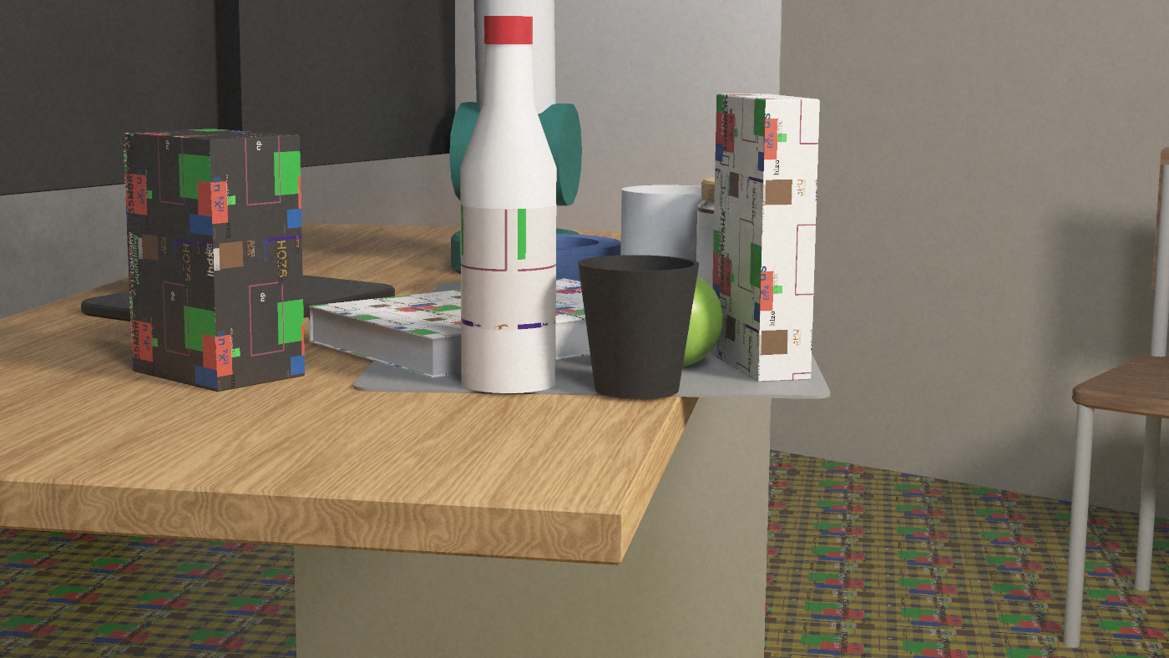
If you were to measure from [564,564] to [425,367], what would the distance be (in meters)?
0.941

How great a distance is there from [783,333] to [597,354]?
12.9 cm

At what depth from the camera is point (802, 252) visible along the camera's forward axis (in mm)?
1073

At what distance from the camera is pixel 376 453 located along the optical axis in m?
0.900

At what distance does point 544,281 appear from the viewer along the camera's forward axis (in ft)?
3.419

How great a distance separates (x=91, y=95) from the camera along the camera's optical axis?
4.007ft

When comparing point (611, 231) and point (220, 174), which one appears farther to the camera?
point (611, 231)

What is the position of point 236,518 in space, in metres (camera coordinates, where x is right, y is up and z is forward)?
(-0.172, -0.094, 0.831)

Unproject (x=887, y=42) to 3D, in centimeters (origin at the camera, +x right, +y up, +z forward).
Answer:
(71.6, 67.8, 396.2)

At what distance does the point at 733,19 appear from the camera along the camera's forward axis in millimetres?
1856

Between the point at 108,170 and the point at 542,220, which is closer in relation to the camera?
the point at 542,220

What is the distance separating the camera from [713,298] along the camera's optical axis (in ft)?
3.642

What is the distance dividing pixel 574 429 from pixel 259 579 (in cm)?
242.0

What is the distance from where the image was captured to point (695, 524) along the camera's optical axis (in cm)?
196.3

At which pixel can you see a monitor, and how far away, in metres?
(220, 79), 1.324 metres

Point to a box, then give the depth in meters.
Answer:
(215, 256), 1.036 meters

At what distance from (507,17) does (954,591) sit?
2430 mm

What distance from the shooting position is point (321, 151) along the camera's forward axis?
1441 millimetres

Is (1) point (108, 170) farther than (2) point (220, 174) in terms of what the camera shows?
Yes
